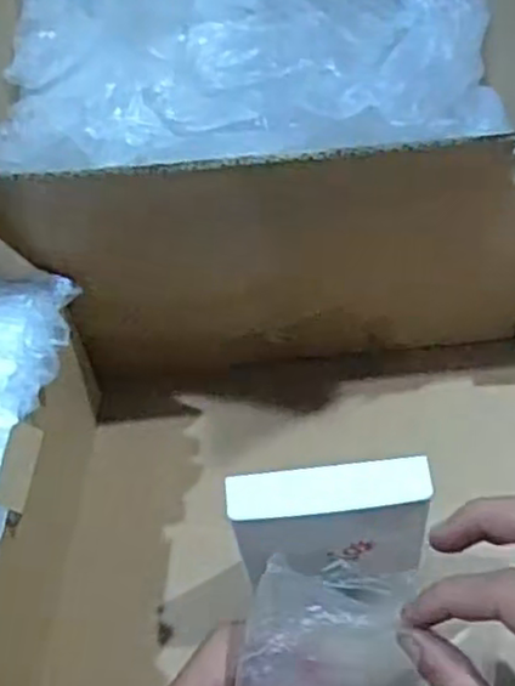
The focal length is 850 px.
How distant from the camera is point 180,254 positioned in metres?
0.45

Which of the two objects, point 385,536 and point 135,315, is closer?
point 385,536

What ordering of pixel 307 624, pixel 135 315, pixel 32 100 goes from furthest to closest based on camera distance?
1. pixel 32 100
2. pixel 135 315
3. pixel 307 624

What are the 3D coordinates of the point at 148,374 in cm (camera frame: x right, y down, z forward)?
(-5.9, 1.8, 47.2)

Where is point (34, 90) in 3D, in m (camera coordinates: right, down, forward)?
(-0.127, -0.144, 0.511)

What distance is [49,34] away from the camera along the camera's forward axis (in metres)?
0.52

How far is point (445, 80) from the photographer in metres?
0.48

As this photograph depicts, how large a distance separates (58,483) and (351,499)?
175 millimetres

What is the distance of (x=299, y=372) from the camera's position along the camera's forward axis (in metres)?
0.49

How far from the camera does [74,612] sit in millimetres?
410

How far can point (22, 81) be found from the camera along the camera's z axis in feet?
1.67

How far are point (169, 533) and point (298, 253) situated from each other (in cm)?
16.5

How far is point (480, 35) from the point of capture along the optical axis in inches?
19.38

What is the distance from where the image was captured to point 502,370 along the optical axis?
487 millimetres

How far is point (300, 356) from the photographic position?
1.597ft

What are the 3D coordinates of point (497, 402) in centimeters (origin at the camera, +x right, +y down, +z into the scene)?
(13.7, 3.4, 47.3)

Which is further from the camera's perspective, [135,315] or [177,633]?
[135,315]

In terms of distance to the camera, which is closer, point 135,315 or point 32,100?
point 135,315

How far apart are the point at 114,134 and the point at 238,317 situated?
115 mm

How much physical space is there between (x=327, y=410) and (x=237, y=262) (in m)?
0.10

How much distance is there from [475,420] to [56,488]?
0.23m

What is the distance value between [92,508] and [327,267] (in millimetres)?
181

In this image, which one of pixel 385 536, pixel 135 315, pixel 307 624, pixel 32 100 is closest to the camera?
pixel 307 624
